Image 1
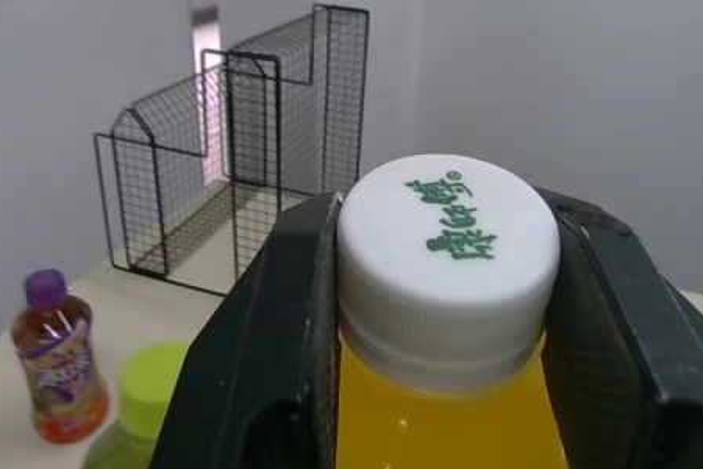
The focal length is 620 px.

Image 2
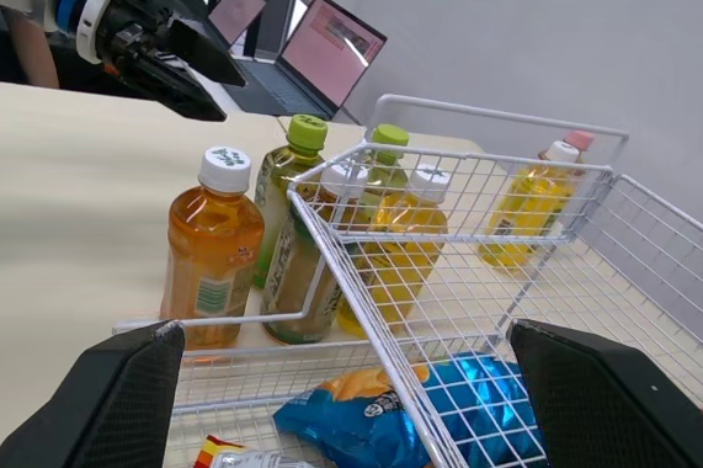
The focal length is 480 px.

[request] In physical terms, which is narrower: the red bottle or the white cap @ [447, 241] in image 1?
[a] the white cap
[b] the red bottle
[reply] [a] the white cap
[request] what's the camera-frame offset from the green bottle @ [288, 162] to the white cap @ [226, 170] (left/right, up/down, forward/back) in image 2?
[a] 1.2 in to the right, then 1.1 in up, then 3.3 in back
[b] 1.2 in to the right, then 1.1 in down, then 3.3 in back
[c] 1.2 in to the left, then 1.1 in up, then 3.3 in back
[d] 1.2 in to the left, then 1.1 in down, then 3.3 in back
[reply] [d] 1.2 in to the left, then 1.1 in down, then 3.3 in back
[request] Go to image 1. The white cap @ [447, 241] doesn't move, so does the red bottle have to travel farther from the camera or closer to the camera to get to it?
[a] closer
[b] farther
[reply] [a] closer
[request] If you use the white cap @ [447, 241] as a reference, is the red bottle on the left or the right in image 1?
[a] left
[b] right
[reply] [a] left
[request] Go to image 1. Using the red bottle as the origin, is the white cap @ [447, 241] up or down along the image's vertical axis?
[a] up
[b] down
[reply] [a] up
